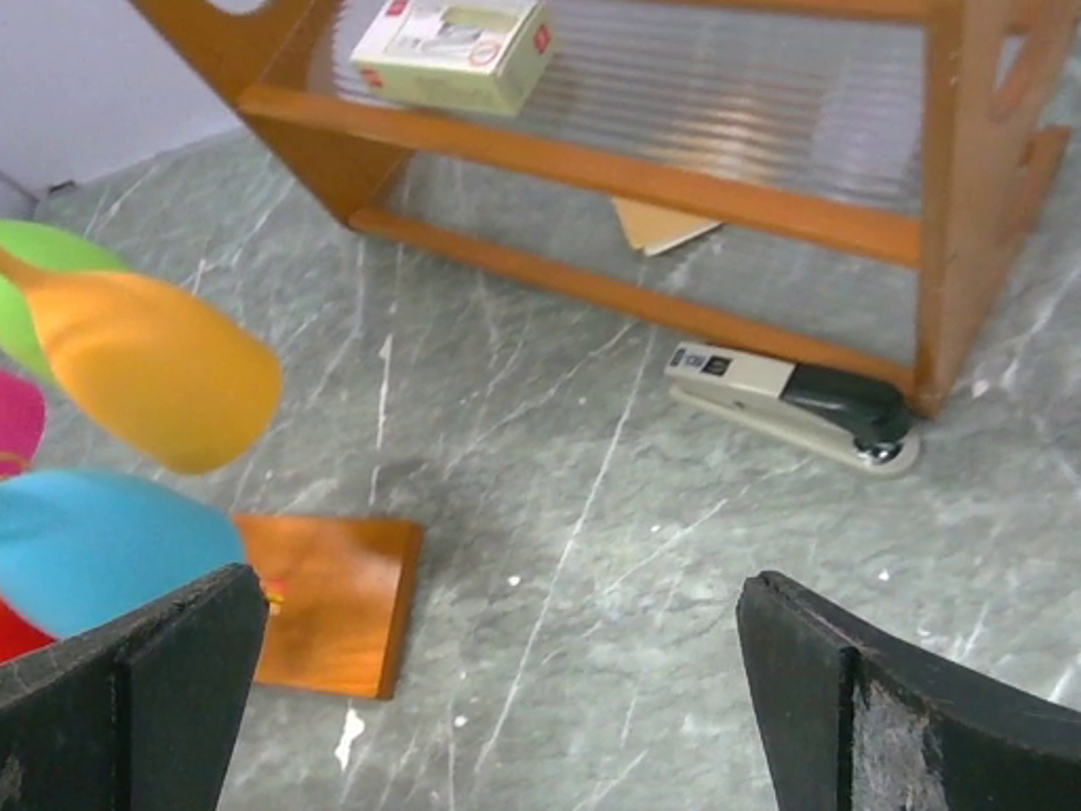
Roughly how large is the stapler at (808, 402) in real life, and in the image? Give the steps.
Actual size: about 15.2 cm
Endpoints: (672, 352), (919, 444)
Size in the image = sqrt((919 - 672)^2 + (444 - 352)^2) = 264 px
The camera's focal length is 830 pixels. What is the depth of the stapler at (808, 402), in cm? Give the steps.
Distance from the camera = focal length * actual size / size in the image = 830 * 15.2 / 264 = 47.8 cm
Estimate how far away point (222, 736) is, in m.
0.13
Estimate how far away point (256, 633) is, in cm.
14.7
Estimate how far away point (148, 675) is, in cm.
10.5
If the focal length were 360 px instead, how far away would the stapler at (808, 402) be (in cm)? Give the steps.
Distance from the camera = focal length * actual size / size in the image = 360 * 15.2 / 264 = 20.7 cm
